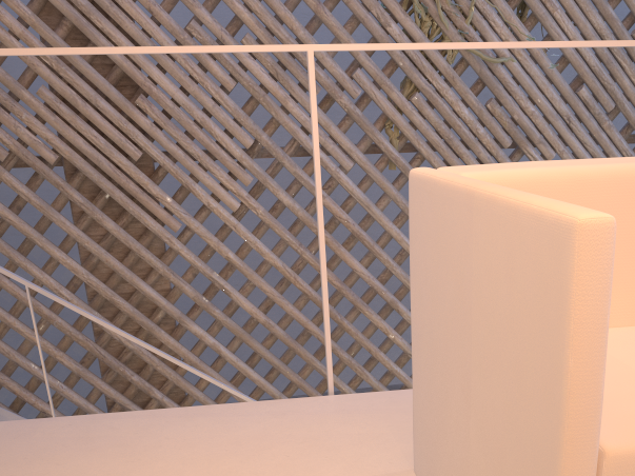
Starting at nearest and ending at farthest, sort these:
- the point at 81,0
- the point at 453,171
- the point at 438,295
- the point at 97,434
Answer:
the point at 438,295
the point at 453,171
the point at 97,434
the point at 81,0

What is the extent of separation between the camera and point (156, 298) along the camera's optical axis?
2.72 metres

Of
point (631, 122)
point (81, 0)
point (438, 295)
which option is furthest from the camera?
point (631, 122)

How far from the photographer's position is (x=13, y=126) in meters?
2.60

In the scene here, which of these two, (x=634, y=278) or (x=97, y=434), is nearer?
(x=634, y=278)

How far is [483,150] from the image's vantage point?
114 inches

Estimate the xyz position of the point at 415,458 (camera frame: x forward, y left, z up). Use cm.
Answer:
(103, -12, -26)

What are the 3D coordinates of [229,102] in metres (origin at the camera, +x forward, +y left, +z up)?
(2.71, 0.24, 0.35)

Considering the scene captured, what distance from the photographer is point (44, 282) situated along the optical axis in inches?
104

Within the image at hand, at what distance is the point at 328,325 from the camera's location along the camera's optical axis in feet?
4.51

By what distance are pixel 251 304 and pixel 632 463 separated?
2284mm

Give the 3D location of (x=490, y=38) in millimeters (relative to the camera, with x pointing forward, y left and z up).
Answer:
(2858, -516, 556)

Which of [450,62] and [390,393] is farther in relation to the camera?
[450,62]

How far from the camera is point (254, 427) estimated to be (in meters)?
1.24

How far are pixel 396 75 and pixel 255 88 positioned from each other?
164 cm

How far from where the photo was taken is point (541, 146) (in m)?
2.93

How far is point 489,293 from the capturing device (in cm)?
70

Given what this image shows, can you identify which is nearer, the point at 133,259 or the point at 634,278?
the point at 634,278

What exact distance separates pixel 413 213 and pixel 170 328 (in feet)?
6.42

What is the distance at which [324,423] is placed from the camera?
1.24m

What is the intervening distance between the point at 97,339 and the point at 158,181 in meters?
0.50

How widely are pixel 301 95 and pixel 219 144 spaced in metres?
0.27

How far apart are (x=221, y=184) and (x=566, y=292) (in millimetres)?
2307
